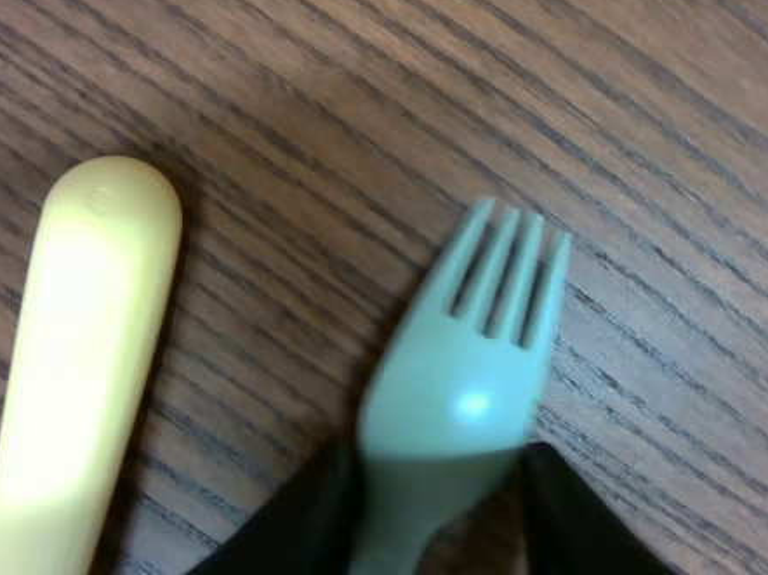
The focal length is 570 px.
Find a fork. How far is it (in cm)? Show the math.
Location: (452, 393)
Opposite edges: (379, 364), (527, 433)
Apparent span = sqrt((527 - 379)^2 + (433 - 364)^2) = 163 px
True span ≈ 2.8 cm
Depth = focal length * true span / apparent span = 570 * 2.8 / 163 = 9.8 cm
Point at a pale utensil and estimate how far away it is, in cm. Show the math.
Location: (110, 226)
Opposite edges: (13, 358), (143, 382)
Apparent span = sqrt((143 - 13)^2 + (382 - 358)^2) = 132 px
True span ≈ 2.0 cm
Depth = focal length * true span / apparent span = 570 * 2.0 / 132 = 8.6 cm
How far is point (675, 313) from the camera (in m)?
0.105
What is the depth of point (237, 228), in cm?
9.9
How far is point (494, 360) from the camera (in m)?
0.093
